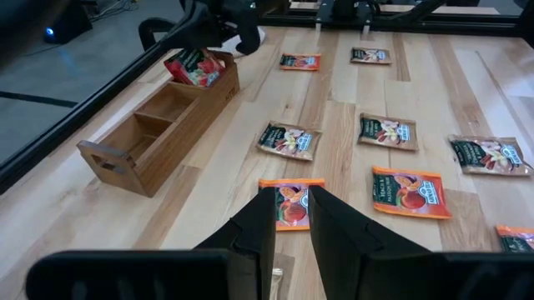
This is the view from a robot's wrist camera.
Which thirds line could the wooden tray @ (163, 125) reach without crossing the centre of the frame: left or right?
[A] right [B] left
[B]
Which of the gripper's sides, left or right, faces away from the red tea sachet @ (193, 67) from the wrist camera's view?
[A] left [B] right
[B]
